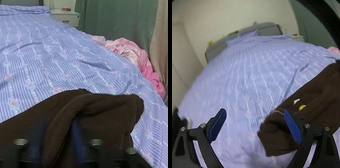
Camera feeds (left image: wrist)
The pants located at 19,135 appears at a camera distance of 17.1 cm.
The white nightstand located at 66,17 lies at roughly 165.8 cm from the camera.
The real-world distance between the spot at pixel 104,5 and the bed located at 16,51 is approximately 127.1 cm.
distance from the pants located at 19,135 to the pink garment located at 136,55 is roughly 91.4 cm
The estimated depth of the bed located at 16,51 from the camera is 38.4 cm.
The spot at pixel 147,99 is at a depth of 36.0 cm.
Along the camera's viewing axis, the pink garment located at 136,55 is 86.6 cm out.
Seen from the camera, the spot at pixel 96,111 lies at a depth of 18.3 cm.
